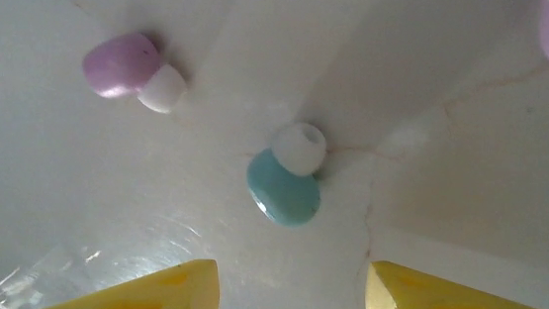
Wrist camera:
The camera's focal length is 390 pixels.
Which horizontal direction in the image must a gripper holding the lilac earbud located at (131,67) go to deliver it to the loose light blue earbud located at (288,180), left or right? Answer: Right
From the camera's perspective, is 'to the left of the lilac earbud located at (131,67)' a wrong description of where the loose light blue earbud located at (288,180) is? Answer: Yes
